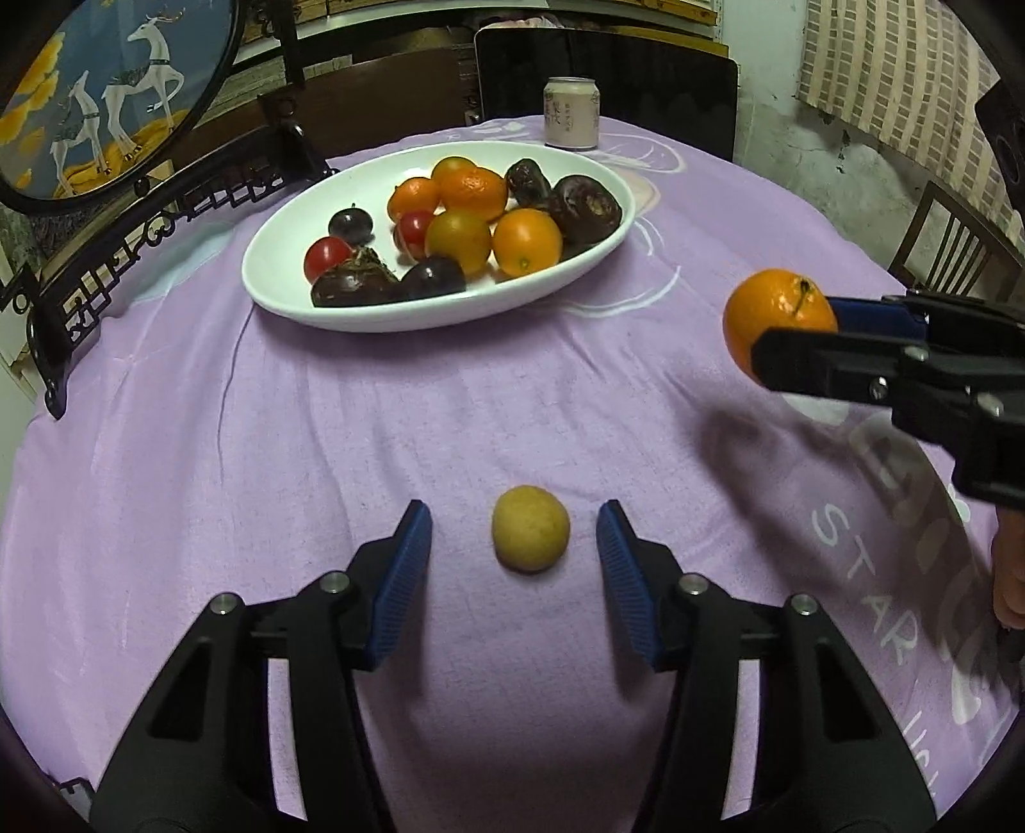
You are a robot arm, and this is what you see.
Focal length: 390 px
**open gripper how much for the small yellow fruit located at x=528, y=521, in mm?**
23 millimetres

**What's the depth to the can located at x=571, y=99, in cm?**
33.2 centimetres

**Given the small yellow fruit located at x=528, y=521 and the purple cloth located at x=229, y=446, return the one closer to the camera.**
The small yellow fruit

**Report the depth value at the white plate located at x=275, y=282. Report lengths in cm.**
19.5 centimetres

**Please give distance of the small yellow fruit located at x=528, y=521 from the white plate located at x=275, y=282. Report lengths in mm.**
200 millimetres

